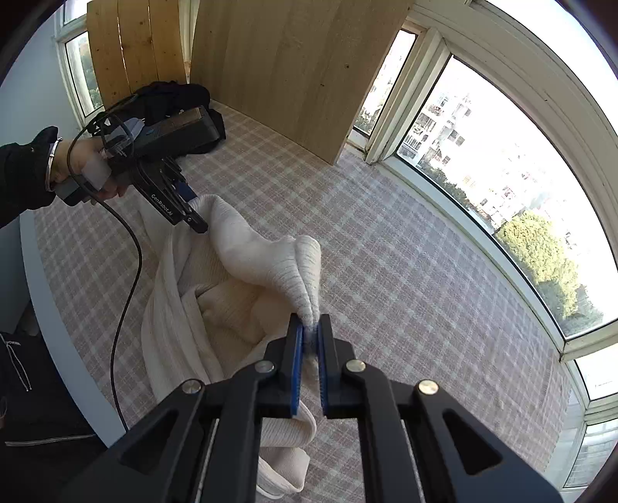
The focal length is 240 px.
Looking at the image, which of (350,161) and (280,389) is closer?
(280,389)

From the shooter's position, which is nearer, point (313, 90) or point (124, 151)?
point (124, 151)

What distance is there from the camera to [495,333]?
41.2 cm

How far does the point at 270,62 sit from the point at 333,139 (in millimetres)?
237

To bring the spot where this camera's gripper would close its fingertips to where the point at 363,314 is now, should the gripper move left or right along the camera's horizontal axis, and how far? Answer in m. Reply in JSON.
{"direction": "right", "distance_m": 0.089}

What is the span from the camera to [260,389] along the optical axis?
7.1 centimetres

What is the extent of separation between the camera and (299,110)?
17.51 inches

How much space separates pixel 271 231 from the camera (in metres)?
0.410

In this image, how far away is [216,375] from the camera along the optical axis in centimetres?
25.2

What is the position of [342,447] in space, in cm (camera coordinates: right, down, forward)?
(5.1, 28.9, 27.6)

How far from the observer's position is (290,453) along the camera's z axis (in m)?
0.244

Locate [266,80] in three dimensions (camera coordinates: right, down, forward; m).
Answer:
(-0.097, -0.410, 0.430)

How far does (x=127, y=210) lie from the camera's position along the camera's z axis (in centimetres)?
36.2

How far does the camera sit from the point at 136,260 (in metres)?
0.331

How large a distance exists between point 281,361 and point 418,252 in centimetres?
44.4

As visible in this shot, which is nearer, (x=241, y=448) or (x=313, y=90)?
(x=241, y=448)

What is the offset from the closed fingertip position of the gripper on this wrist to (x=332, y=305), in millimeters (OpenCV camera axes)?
(38, 39, 246)

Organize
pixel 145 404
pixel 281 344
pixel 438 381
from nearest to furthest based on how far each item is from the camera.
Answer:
pixel 281 344 → pixel 145 404 → pixel 438 381

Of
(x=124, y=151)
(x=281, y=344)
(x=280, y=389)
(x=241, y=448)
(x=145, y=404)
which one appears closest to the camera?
(x=241, y=448)

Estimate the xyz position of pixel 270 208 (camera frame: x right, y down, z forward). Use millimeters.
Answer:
(-71, -91, 430)

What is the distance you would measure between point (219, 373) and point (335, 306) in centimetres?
20.6

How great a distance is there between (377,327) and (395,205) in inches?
10.85

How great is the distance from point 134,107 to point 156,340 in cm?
56.4

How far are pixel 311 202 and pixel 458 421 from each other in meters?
0.435

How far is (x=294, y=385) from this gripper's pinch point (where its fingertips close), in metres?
0.056

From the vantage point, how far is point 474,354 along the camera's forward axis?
382 mm

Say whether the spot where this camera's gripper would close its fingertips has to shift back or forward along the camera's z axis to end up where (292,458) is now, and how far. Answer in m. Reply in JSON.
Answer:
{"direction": "forward", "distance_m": 0.111}
